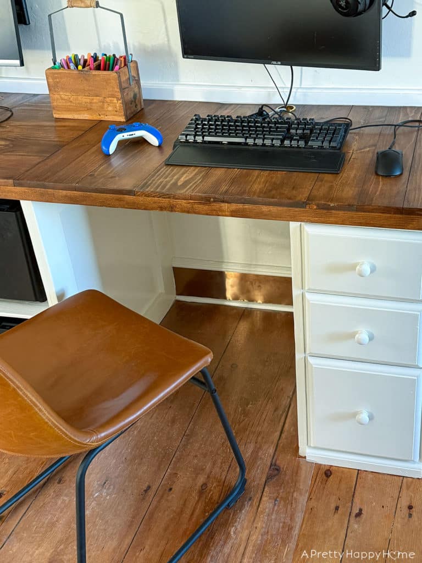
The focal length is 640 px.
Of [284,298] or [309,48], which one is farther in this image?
[284,298]

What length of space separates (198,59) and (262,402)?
966 mm

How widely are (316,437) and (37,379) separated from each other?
710mm

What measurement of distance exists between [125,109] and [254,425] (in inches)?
37.0

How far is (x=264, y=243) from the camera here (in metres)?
2.10

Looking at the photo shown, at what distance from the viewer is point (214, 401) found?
140cm

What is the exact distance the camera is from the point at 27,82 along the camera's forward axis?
203 centimetres

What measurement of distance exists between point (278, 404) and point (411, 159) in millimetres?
808

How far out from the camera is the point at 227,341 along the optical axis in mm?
2111

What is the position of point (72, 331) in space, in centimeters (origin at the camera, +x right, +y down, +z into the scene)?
(-32, 12, 147)

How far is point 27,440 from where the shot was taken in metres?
1.02

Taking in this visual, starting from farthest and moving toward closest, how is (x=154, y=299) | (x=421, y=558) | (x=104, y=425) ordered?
1. (x=154, y=299)
2. (x=421, y=558)
3. (x=104, y=425)

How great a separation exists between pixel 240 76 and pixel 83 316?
82cm

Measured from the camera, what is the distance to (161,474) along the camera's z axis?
5.48 ft

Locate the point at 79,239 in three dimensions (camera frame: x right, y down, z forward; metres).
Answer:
(-0.36, -0.11, 1.74)

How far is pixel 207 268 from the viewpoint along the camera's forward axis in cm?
223

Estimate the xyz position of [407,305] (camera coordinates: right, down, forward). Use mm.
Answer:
(410, 51, 1333)

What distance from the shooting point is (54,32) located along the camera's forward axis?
1.92m

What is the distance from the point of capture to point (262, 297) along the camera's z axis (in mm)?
2232

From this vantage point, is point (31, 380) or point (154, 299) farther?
point (154, 299)

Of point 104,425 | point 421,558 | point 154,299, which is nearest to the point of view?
point 104,425

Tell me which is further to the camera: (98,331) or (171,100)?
(171,100)

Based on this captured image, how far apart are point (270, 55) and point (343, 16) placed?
0.21m
